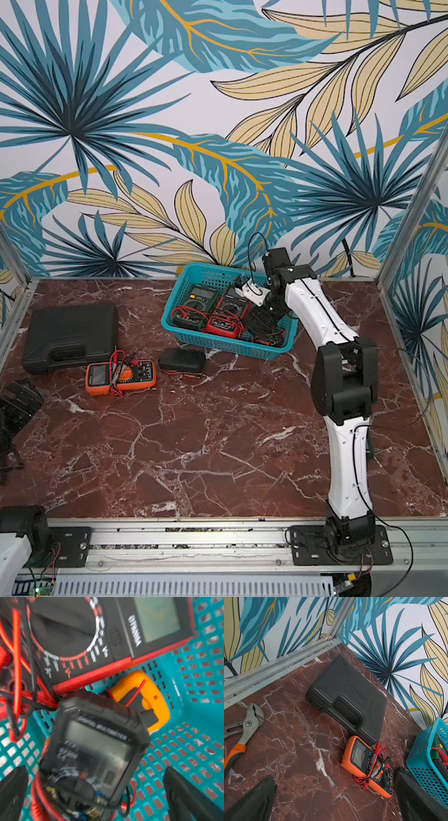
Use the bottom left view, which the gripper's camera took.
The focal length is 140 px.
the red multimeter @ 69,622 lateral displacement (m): 0.017 left
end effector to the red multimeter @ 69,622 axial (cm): 4.1
